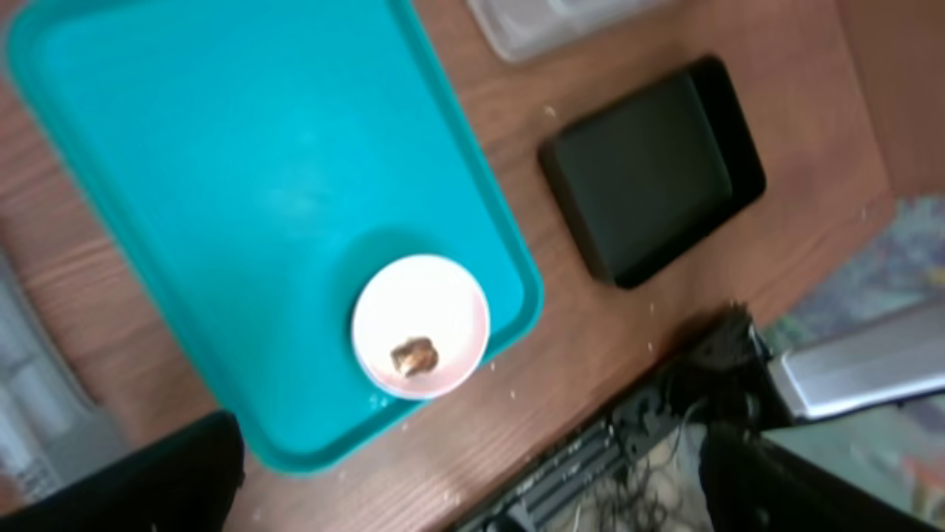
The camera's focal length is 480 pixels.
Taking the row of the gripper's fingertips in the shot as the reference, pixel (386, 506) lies below it.
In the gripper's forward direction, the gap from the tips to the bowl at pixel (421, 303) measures 30.9 cm.
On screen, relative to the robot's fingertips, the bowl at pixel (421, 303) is higher.
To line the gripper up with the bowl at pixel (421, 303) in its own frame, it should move 4.8 cm left and 15.1 cm down.
